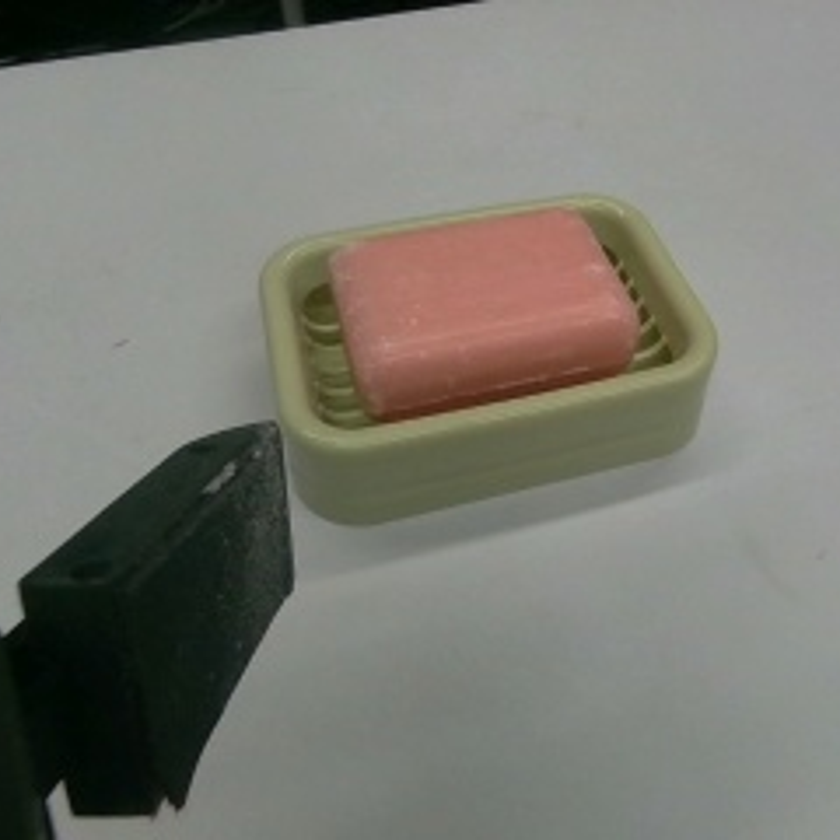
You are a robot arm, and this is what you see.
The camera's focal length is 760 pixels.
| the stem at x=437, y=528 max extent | Not in this picture |
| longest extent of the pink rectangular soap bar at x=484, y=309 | 0.075 m |
